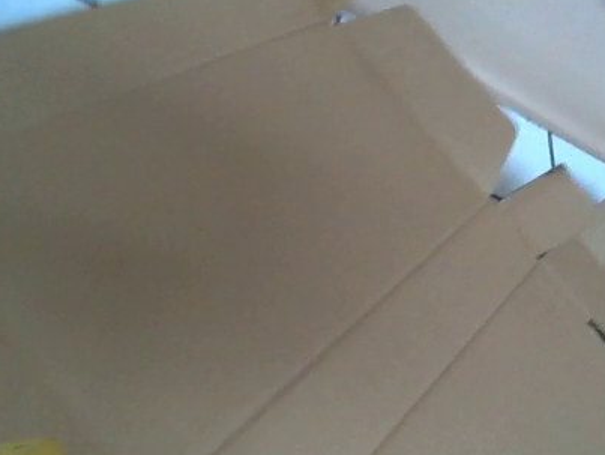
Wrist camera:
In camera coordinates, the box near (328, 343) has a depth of 12 in.
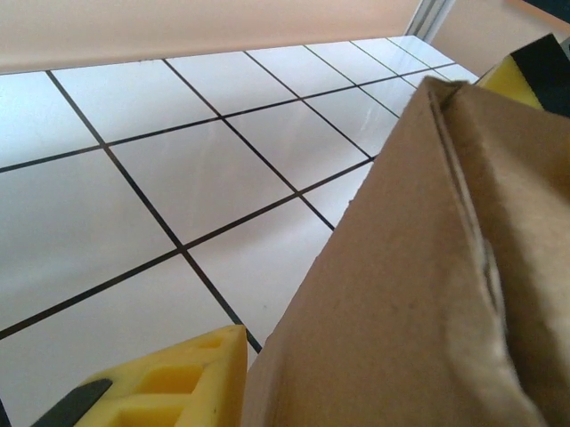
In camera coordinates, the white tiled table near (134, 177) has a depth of 9 in.
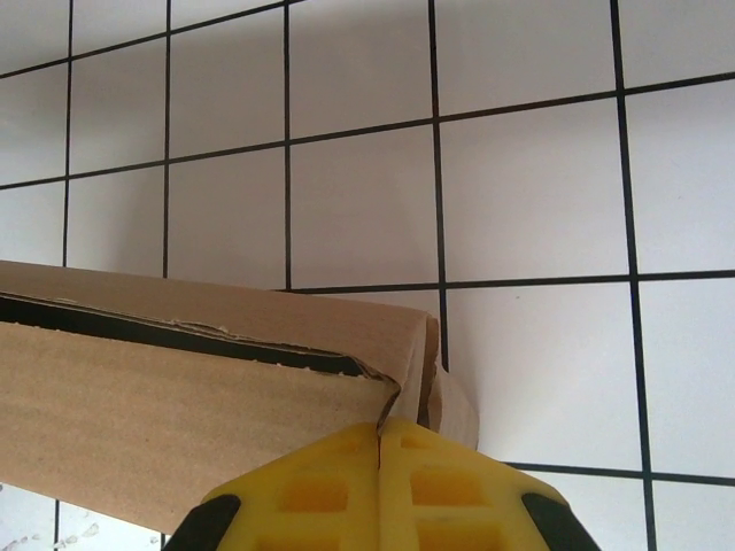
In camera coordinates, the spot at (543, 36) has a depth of 10 in.
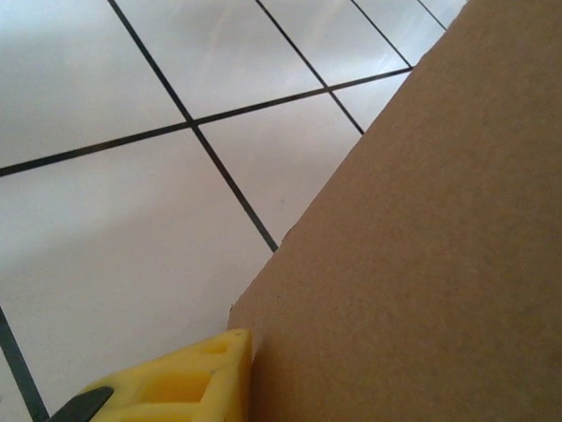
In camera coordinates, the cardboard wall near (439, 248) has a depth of 2 in.
